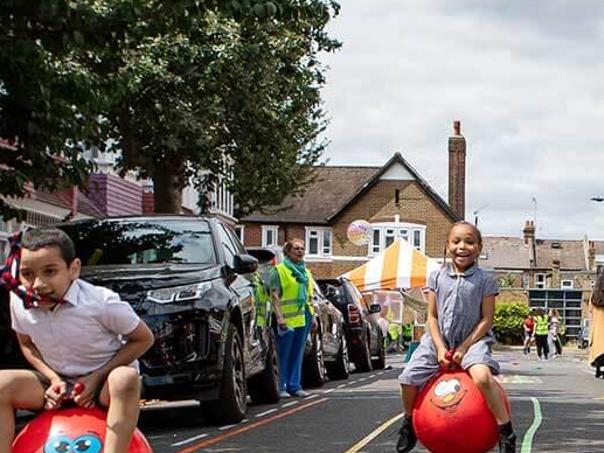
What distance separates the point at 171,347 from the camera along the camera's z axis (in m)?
12.1

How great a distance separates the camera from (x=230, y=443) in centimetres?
1139

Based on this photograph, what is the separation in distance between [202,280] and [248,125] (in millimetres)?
16653

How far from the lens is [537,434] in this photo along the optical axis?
12.0 meters

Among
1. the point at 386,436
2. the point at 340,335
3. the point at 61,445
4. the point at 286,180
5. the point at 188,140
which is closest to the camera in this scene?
the point at 61,445

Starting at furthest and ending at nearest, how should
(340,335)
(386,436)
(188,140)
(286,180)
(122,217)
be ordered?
1. (286,180)
2. (188,140)
3. (340,335)
4. (122,217)
5. (386,436)

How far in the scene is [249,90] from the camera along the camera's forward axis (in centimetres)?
2806

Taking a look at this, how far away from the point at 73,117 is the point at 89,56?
162 centimetres

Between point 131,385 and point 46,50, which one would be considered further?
point 46,50

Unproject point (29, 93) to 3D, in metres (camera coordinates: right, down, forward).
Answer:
(-2.63, -1.29, 13.30)

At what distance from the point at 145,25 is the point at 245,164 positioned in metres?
16.3

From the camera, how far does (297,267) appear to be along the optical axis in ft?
54.0

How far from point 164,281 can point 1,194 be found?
2861 mm

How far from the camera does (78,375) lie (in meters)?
6.29

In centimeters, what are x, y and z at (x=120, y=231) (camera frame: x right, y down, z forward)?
(-181, 6, 1359)

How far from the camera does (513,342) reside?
7247cm

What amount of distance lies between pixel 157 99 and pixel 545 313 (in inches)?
2075

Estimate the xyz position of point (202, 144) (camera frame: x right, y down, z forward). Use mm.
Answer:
(-2025, -1691, 27771)

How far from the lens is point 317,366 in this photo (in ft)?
64.9

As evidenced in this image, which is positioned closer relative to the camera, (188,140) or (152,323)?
(152,323)

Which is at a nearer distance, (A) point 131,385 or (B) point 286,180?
(A) point 131,385

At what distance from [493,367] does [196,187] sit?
76.6ft

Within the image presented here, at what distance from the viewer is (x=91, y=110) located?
13900 mm
